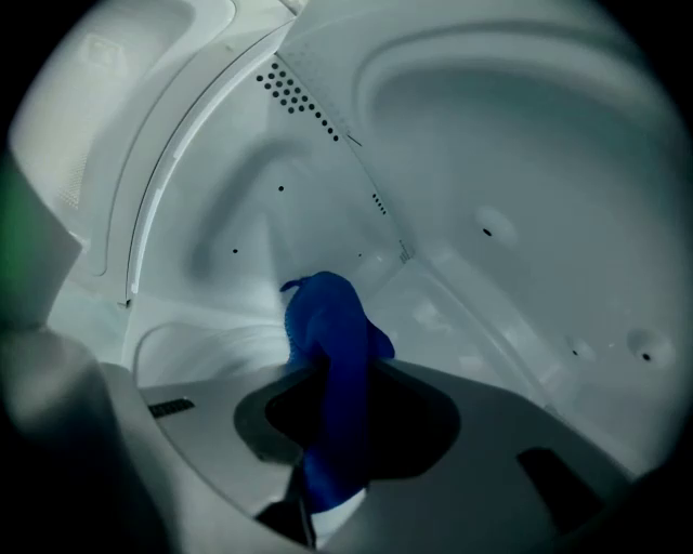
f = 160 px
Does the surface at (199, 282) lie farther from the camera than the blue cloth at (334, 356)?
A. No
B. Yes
B
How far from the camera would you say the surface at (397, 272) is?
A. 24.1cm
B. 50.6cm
A
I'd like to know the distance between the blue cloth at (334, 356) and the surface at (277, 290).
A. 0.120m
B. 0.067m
A
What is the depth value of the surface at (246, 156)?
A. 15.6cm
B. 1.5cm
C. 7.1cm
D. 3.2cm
C
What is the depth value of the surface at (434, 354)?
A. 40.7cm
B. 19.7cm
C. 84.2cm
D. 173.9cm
B
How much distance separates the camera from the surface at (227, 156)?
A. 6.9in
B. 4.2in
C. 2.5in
C
